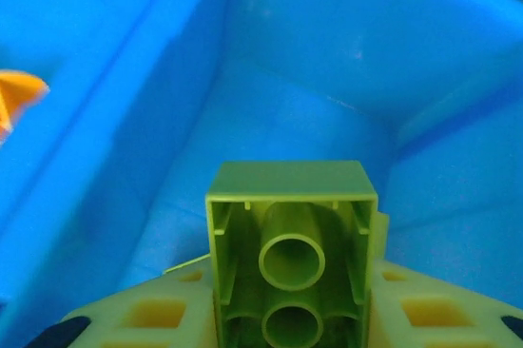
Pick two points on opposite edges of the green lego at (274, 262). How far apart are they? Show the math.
True size: about 3.0 cm
Edges: (212, 262), (370, 262)
Apparent size = 370 - 212 = 158 px
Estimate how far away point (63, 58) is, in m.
0.208
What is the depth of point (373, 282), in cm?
7.5
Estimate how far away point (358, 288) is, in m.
0.075
